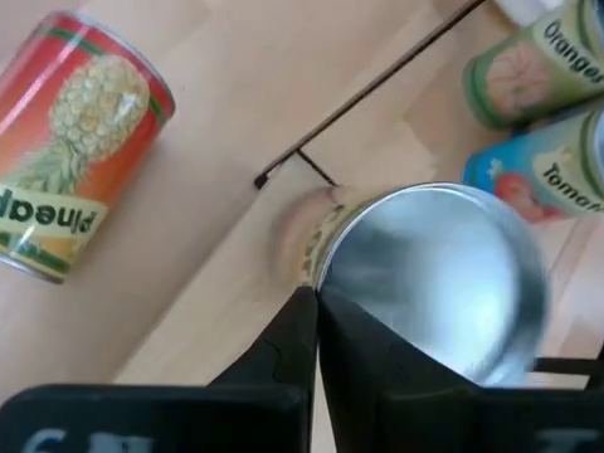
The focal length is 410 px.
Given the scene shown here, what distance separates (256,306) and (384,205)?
9.5 centimetres

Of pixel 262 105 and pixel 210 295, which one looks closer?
pixel 210 295

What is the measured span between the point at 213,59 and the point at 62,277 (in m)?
0.158

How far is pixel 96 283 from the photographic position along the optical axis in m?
0.206

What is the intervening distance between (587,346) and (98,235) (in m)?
0.411

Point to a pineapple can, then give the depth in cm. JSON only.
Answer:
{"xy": [34, 164], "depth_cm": 14.4}

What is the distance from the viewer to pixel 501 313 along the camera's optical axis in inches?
5.36

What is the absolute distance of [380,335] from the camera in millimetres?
77

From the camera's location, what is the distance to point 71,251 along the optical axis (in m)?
0.162

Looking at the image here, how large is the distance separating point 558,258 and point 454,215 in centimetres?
30.0

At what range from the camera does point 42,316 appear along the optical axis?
19.3 cm

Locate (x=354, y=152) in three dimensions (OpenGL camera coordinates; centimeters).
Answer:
(3.6, 5.1, -28.8)

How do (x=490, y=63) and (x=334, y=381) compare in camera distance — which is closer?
(x=334, y=381)

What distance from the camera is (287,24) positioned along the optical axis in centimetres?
27.6

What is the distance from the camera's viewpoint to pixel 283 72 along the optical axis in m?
0.271

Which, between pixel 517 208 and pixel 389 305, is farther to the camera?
pixel 517 208

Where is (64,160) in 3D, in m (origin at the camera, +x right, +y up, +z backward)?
(-0.092, 0.026, -0.151)

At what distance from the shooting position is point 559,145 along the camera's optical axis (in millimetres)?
262
